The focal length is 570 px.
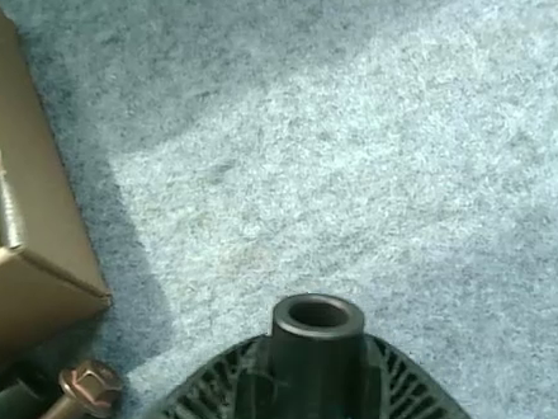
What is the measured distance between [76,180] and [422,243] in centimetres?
13.5

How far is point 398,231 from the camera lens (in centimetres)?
19.1

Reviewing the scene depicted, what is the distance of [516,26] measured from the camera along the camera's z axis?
0.699ft

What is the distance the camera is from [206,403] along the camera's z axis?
0.327 feet

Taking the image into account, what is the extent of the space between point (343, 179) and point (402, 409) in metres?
0.117

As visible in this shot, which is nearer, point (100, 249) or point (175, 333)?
point (175, 333)

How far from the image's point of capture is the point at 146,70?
0.807 feet

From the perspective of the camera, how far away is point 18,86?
9.18 inches

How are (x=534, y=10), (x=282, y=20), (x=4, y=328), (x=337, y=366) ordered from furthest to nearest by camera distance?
(x=282, y=20)
(x=534, y=10)
(x=4, y=328)
(x=337, y=366)

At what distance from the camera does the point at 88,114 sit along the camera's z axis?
244 mm

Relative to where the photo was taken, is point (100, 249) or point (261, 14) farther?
point (261, 14)

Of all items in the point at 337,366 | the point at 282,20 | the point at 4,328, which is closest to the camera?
the point at 337,366

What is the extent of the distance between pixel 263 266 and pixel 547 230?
3.77 inches

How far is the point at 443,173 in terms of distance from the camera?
19.6 cm

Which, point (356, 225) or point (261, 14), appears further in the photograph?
point (261, 14)

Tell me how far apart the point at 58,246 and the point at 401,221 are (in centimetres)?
11.0

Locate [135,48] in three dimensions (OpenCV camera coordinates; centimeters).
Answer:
(-5.9, -6.7, 25.3)

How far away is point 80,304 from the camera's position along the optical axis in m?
0.196

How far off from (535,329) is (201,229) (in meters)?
0.119

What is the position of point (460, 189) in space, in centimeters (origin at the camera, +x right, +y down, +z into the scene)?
(6.2, -0.7, 19.2)

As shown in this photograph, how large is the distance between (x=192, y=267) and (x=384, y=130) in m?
0.085

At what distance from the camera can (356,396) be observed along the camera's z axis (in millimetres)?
111

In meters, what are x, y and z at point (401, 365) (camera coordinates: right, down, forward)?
(0.024, 0.031, 0.110)
